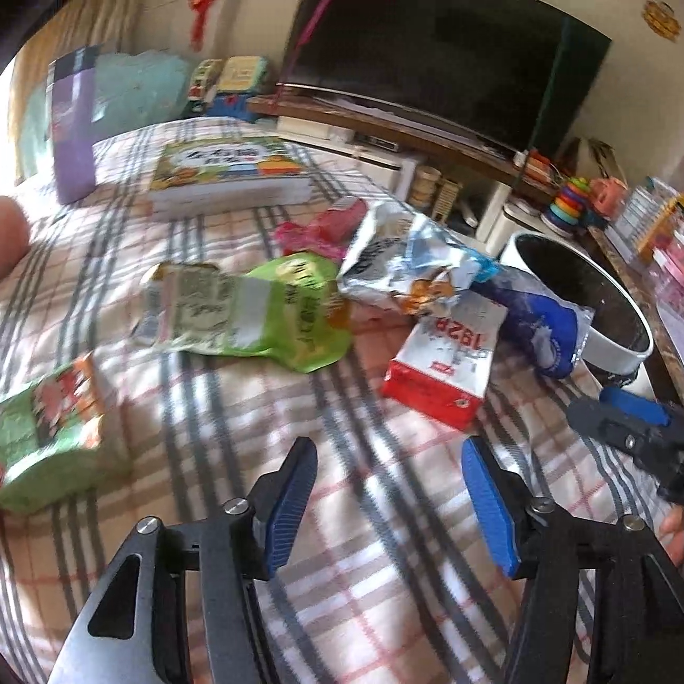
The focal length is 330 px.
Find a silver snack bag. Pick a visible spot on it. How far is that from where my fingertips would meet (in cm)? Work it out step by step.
Where the fingertips would meet: at (389, 446), depth ≈ 13.1 cm
Silver snack bag: at (411, 258), depth ≈ 15.4 cm
Ahead = object depth - fingertip depth = 15.4 - 13.1 = 2.3 cm
Right of the fingertips ≈ 1.1 cm
Down from the fingertips ≈ -8.4 cm
Straight-line distance = √(ahead² + right² + down²) = √(2.3² + 1.1² + (-8.4)²) = 8.8 cm
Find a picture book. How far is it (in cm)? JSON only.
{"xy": [227, 169], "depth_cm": 25.8}
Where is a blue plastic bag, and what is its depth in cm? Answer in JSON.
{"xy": [543, 321], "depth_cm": 20.0}
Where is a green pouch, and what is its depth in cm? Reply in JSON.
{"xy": [248, 311], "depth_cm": 16.3}
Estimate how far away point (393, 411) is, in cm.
17.5
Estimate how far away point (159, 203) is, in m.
0.216
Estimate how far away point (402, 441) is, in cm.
16.5
